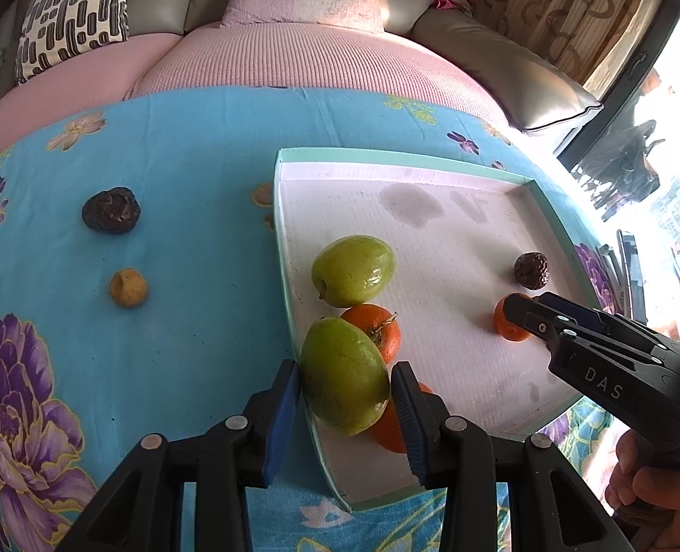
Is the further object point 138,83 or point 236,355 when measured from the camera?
point 138,83

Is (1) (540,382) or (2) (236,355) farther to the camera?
(1) (540,382)

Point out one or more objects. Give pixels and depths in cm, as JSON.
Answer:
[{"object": "green fruit", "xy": [344, 380], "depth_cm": 10.7}, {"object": "orange", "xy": [388, 429], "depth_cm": 12.3}]

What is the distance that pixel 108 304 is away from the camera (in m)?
0.14

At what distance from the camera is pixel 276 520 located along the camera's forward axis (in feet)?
0.36

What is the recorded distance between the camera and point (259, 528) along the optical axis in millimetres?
104

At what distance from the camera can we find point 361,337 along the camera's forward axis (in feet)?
0.39

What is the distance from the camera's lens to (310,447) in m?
0.13

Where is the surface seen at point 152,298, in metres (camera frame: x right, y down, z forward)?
(-0.115, 0.012, 0.153)

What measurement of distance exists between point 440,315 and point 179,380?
0.17m

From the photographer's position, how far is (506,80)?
48.6 cm

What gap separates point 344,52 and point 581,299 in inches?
20.27

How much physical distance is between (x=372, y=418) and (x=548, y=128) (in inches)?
28.12

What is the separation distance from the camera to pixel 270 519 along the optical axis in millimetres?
108

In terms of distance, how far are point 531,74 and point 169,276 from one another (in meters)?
0.77

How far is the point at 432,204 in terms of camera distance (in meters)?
0.24

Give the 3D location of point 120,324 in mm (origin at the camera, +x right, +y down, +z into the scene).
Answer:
(-134, 27, 139)

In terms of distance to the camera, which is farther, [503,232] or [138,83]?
[138,83]
